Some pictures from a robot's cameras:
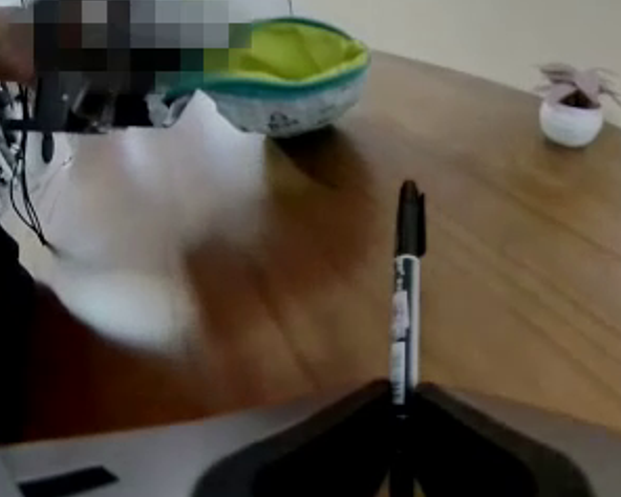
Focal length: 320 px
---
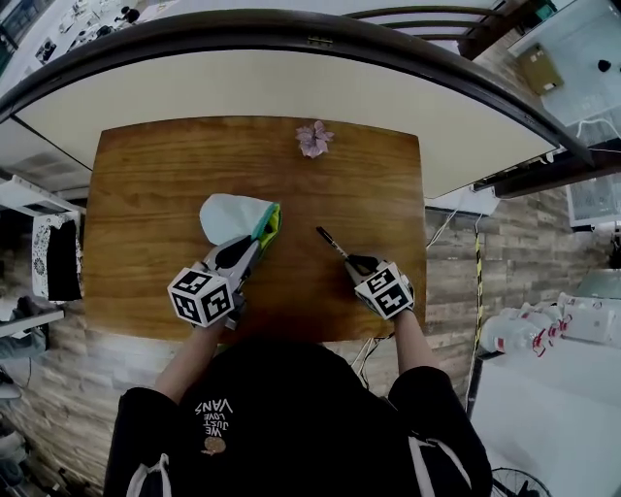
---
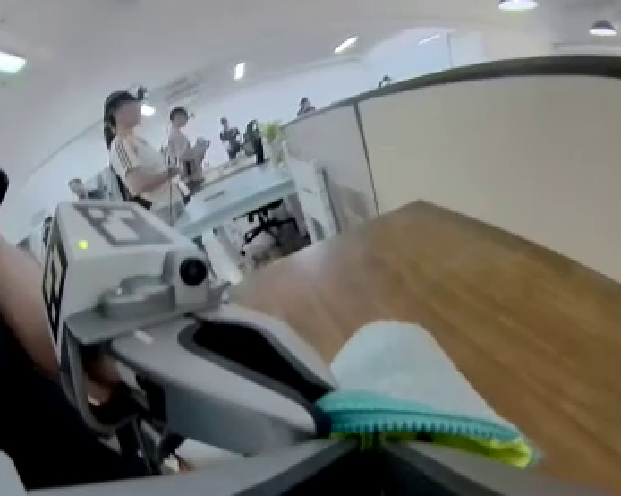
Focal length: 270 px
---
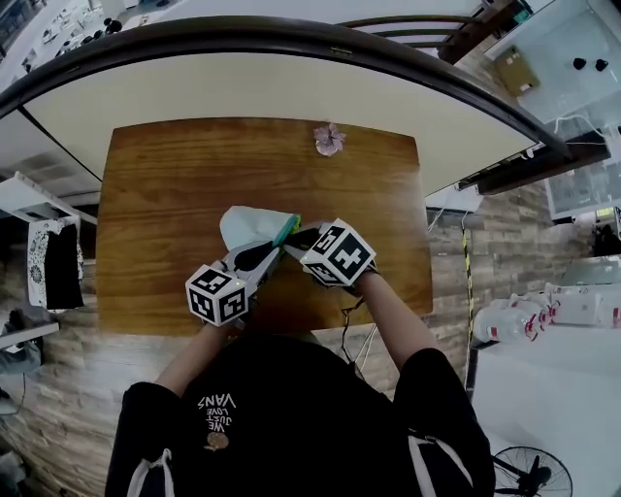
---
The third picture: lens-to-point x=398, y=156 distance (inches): 27
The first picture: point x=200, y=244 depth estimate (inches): 10
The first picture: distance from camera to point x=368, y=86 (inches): 17
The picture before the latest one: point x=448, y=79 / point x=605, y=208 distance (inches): 14
